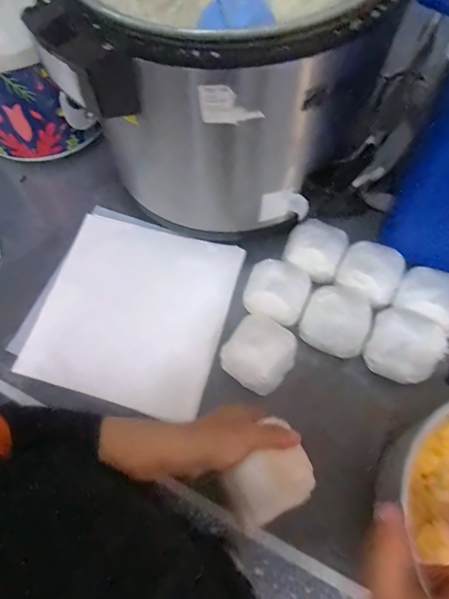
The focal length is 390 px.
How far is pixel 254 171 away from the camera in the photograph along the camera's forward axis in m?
0.555

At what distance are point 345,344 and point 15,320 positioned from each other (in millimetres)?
461

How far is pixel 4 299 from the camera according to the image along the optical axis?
22.06 inches

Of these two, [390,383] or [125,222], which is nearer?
[390,383]

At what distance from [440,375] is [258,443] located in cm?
28.4

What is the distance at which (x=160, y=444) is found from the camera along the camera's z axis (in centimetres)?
36.3

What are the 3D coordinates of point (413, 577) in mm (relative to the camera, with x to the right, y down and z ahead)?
(106, 157, 235)

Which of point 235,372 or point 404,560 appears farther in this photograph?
point 235,372

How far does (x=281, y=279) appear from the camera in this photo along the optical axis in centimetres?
50.5

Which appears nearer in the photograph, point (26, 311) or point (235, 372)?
point (235, 372)

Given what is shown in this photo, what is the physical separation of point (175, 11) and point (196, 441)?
0.516 meters

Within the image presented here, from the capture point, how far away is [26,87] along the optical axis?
523 mm

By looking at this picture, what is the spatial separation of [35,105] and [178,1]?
25.4 centimetres

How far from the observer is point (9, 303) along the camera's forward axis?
0.557m

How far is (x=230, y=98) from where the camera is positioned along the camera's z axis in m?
0.343

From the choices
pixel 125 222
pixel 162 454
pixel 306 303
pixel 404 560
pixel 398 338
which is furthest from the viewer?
pixel 125 222

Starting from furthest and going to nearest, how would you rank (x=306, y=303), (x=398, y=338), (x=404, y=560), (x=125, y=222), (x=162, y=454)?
(x=125, y=222)
(x=306, y=303)
(x=398, y=338)
(x=162, y=454)
(x=404, y=560)

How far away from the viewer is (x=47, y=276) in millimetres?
573

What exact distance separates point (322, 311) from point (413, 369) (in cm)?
12.2

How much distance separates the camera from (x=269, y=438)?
368 mm

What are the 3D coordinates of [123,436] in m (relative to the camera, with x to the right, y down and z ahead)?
(-0.095, 0.127, 0.357)

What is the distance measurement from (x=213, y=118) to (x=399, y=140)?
1.135ft

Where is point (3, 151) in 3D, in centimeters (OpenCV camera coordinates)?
(-37.6, -25.0, 62.2)
